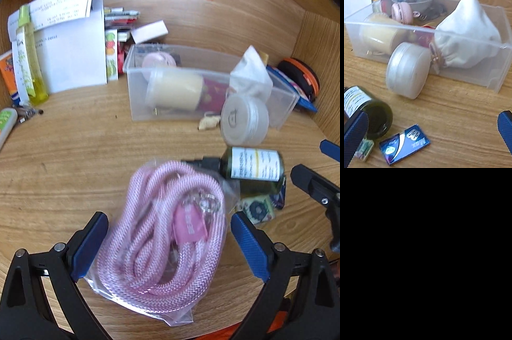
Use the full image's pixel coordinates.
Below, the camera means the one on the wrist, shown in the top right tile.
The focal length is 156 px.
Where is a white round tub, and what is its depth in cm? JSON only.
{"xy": [407, 70], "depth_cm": 15.6}
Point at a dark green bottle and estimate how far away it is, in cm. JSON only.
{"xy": [366, 108], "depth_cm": 13.0}
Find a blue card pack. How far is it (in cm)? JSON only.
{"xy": [404, 144], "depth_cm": 13.9}
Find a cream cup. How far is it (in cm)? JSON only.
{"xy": [376, 35], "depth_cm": 21.1}
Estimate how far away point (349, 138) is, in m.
0.073
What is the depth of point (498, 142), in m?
0.147
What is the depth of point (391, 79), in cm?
16.2
